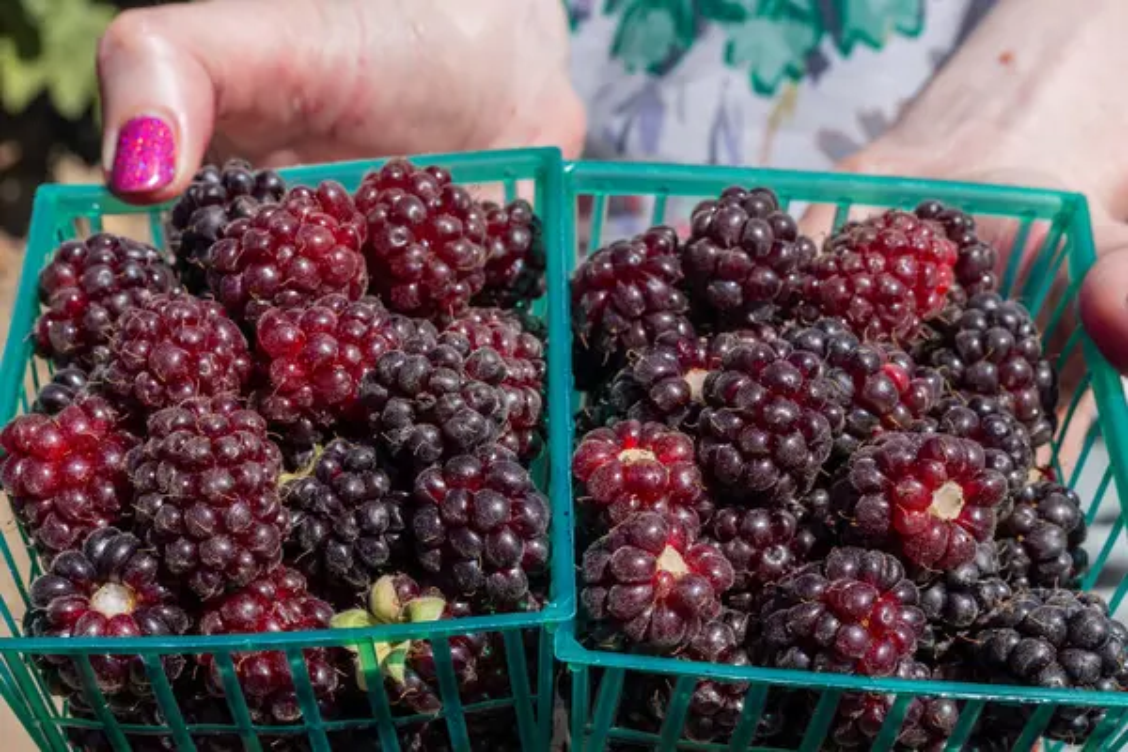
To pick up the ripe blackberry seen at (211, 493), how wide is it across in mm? 24
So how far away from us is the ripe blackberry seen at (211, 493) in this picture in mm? 293
